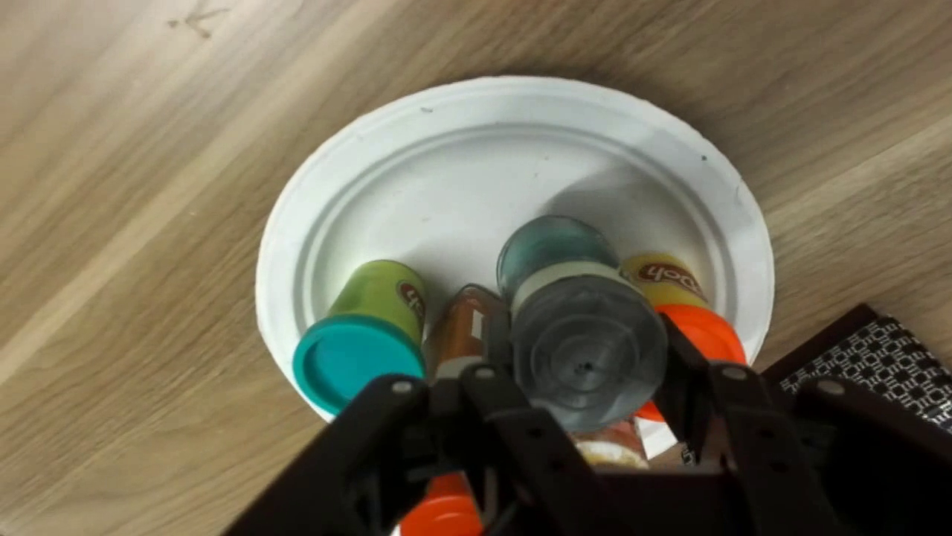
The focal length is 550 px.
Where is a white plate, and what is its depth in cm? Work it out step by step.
Location: (491, 151)
Endpoints: (261, 245), (758, 209)
Size in the image = sqrt((758 - 261)^2 + (245 - 209)^2) = 498 px
Real size: about 19.2 cm
Depth = focal length * real size / size in the image = 550 * 19.2 / 498 = 21.2 cm
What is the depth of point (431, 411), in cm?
11.8
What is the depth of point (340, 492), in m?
0.088
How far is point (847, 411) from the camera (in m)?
0.110
